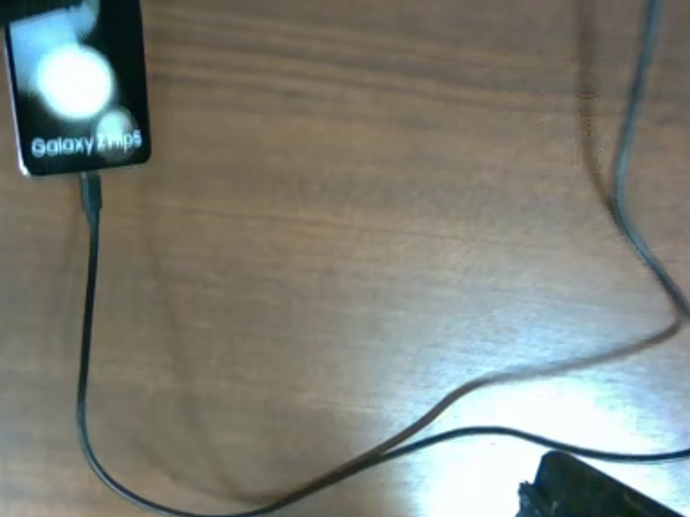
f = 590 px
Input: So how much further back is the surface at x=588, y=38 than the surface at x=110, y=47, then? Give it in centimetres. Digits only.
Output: 4.4
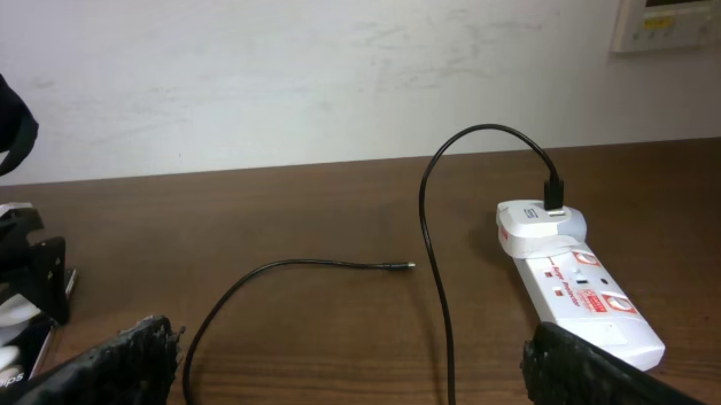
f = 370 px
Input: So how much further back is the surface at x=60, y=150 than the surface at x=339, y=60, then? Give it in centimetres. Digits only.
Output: 8.6
